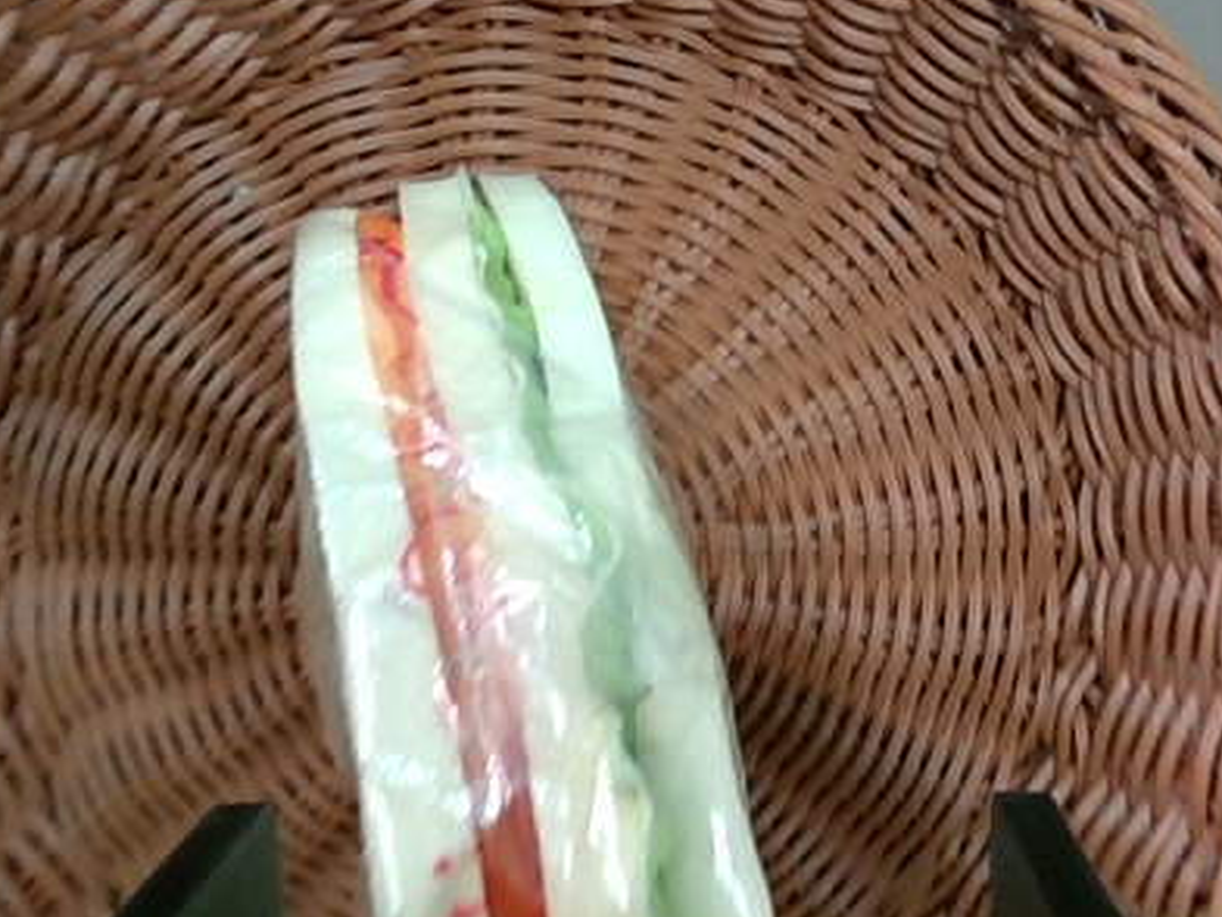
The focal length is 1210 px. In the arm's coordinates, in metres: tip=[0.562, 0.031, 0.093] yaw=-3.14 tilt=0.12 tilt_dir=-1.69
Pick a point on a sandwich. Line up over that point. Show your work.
Sandwich: pixel (528, 684)
Spot straight below the gripper: (627, 760)
Offset right in the image: about -0.012 m
Offset up in the image: about 0.013 m
Image right, in the arm's axes = (cos(yaw), sin(yaw)) = (cos(-3.14), sin(-3.14)) = (-1.000, -0.002)
Image up, in the arm's axes = (-sin(yaw), cos(yaw)) = (0.002, -1.000)
Move = offset right * image right + offset up * image up = -0.012 * (-1.000, -0.002) + 0.013 * (0.002, -1.000) = (0.012, -0.013) m
New position = tip + move = (0.562, 0.031) + (0.012, -0.013) = (0.574, 0.018) m
Distance to move = sqrt(0.012^2 + (-0.013)^2) = 0.018 m
Lined up before the move (within 0.02 m)? 0.018 < 0.02, so yes
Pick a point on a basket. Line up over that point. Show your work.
Basket: pixel (1020, 266)
Spot straight below the gripper: (627, 760)
Offset right in the image: about 0.074 m
Offset up in the image: about 0.069 m
Image right, in the arm's axes = (cos(yaw), sin(yaw)) = (cos(-3.14), sin(-3.14)) = (-1.000, -0.002)
Image up, in the arm's axes = (-sin(yaw), cos(yaw)) = (0.002, -1.000)
Move = offset right * image right + offset up * image up = 0.074 * (-1.000, -0.002) + 0.069 * (0.002, -1.000) = (-0.074, -0.069) m
New position = tip + move = (0.562, 0.031) + (-0.074, -0.069) = (0.488, -0.038) m
Distance to move = sqrt((-0.074)^2 + (-0.069)^2) = 0.101 m
Lined up before the move (within 0.02 m)? 0.101 >= 0.02, so no
